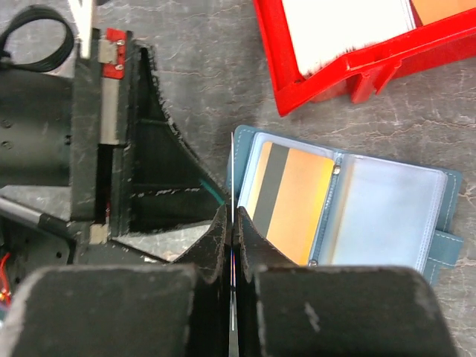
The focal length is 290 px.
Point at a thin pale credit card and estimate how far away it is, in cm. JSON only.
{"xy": [291, 180], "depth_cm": 20.8}
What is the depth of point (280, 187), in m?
0.209
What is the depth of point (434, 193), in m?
0.184
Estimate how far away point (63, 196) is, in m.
0.281
